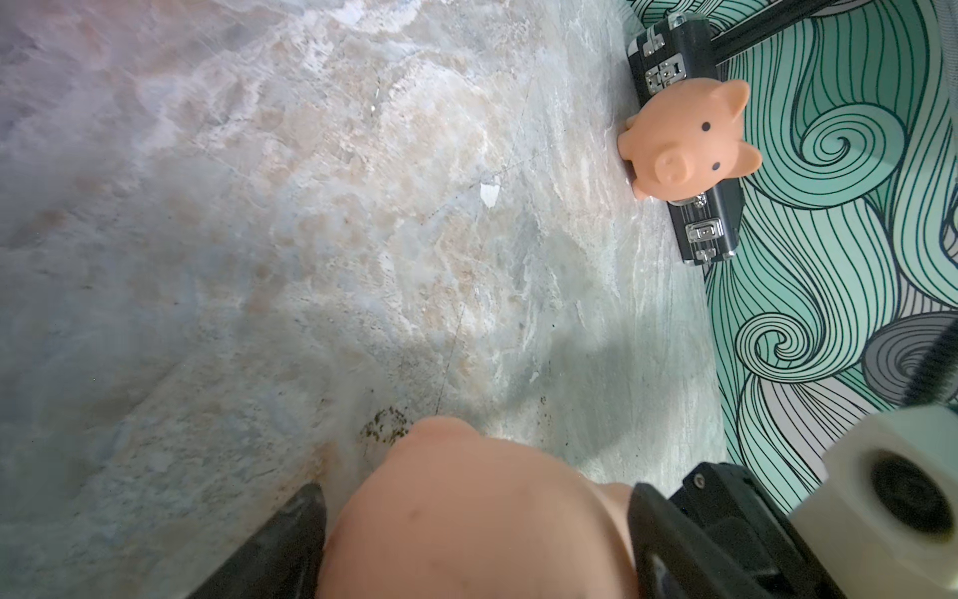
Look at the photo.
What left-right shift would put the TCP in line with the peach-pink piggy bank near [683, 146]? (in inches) For the peach-pink piggy bank near [683, 146]: 8.0 in right.
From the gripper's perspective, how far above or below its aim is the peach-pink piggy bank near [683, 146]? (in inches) The peach-pink piggy bank near [683, 146] is 2.8 in up.
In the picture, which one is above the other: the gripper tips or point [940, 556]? In the picture, the gripper tips are above point [940, 556].
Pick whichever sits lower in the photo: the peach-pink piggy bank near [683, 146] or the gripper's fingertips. The gripper's fingertips are lower in the photo.
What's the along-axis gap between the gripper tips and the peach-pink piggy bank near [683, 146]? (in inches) 11.3 in ahead.
